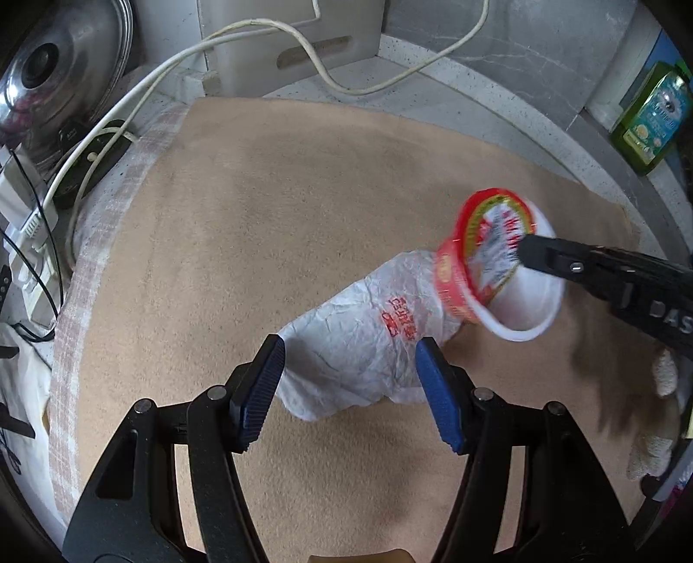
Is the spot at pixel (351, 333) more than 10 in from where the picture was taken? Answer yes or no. No
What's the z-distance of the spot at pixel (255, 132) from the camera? Somewhere near 7.7 in.
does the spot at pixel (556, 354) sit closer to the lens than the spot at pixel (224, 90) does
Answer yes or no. Yes
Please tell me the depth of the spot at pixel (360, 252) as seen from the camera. Somewhere near 6.3 in.
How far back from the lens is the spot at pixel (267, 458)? About 4.2 in.
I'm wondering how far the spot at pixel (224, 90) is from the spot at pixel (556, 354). ~15.1 in
